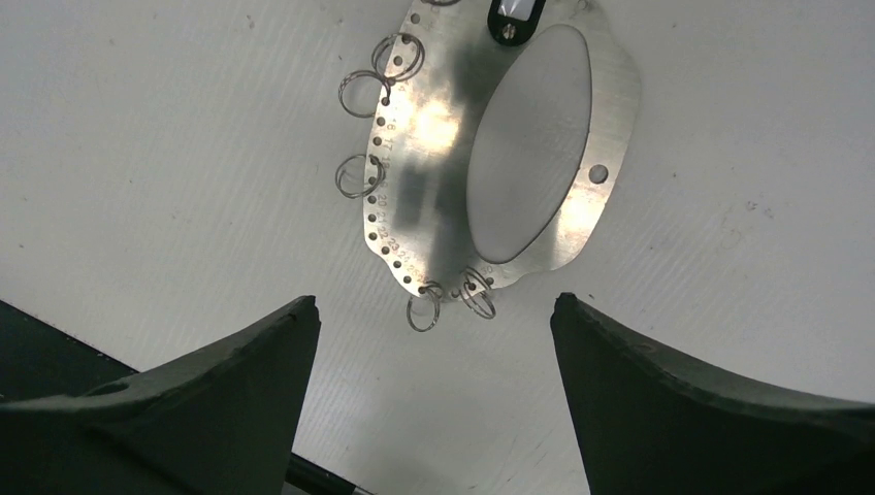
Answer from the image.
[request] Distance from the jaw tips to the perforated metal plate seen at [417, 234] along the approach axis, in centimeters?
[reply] It's 7.5 centimeters.
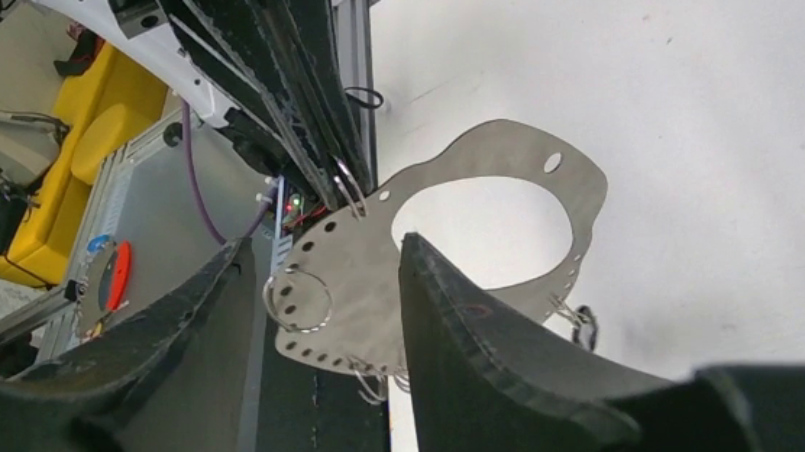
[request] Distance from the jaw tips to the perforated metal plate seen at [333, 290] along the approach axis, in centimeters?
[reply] It's 1.6 centimeters.
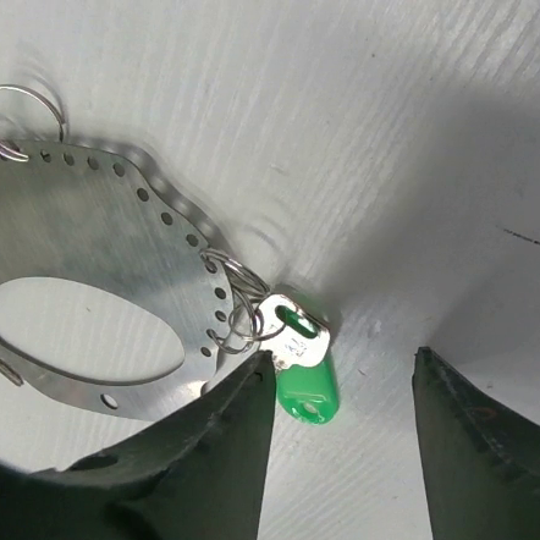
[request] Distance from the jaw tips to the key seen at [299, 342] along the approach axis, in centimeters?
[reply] It's 1.1 centimeters.
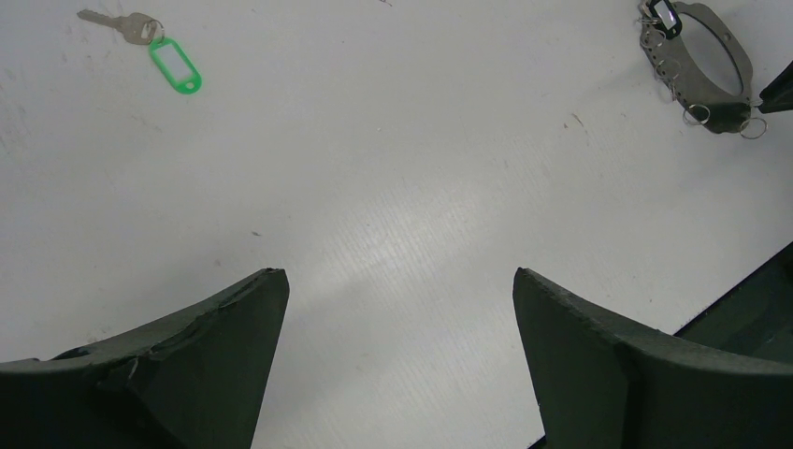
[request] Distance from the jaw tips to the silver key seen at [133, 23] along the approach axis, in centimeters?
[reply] It's 24.3 centimeters.
